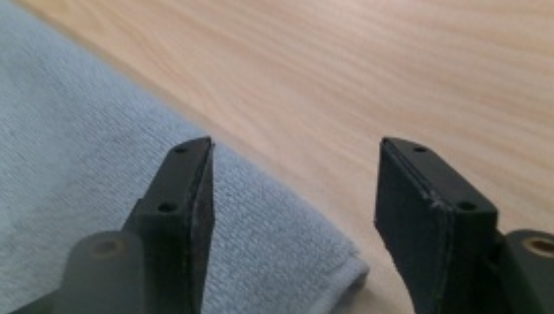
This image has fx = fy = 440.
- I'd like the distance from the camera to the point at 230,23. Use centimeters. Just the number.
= 21.6
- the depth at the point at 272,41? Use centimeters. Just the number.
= 20.4
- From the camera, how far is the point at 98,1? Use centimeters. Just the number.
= 24.4
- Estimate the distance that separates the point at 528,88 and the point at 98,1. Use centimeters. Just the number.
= 22.0
